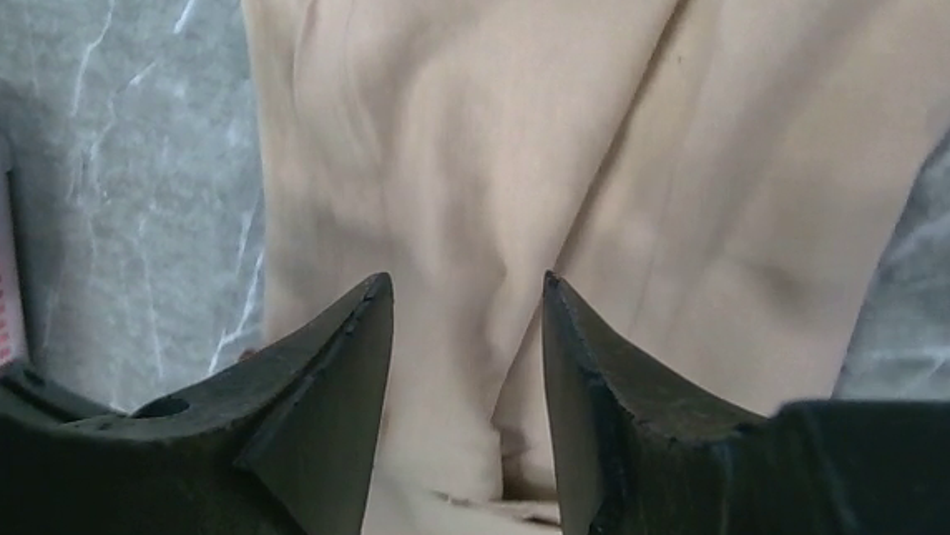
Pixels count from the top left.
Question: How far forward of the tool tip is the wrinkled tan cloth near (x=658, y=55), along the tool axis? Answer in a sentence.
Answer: That'd be 7.2 cm.

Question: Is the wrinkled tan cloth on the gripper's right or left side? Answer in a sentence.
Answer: It's right for the wrinkled tan cloth.

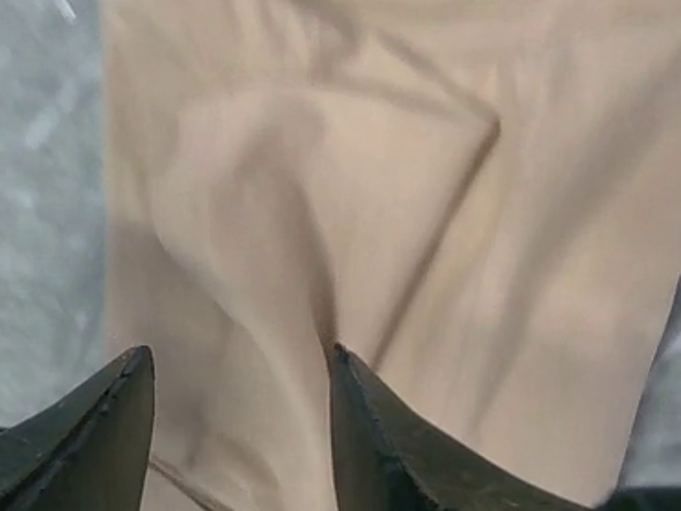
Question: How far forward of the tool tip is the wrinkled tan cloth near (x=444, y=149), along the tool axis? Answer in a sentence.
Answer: That'd be 10.9 cm.

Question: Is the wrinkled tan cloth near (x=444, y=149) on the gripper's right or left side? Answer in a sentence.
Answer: It's right for the wrinkled tan cloth near (x=444, y=149).

